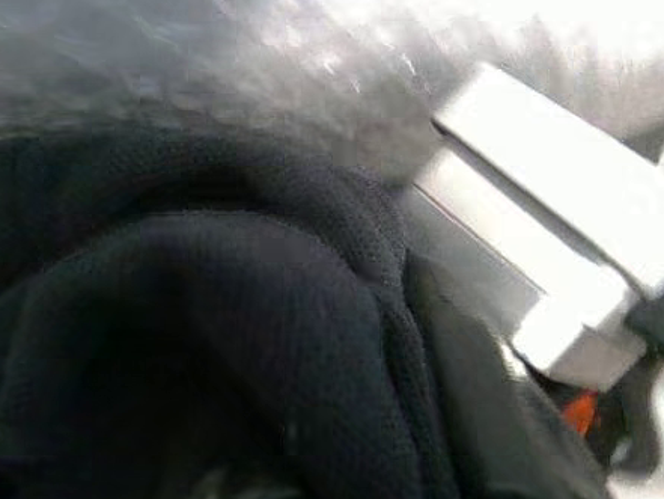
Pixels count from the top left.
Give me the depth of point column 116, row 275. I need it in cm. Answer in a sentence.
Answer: From the lens, point column 116, row 275 is about 5.9 centimetres away.
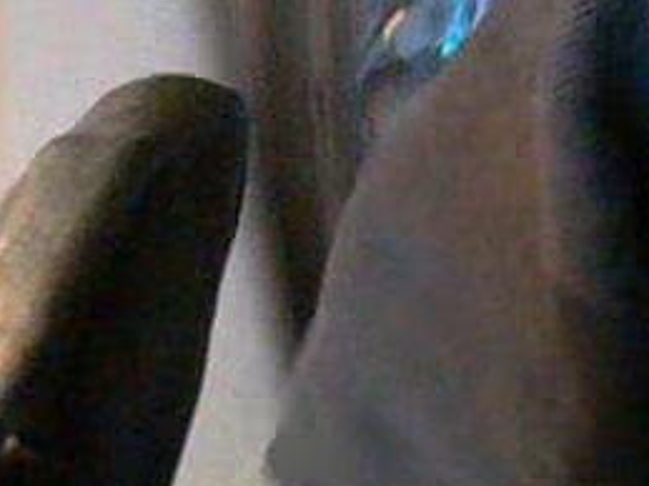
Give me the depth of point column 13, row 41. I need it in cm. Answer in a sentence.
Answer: From the lens, point column 13, row 41 is about 21.9 centimetres away.
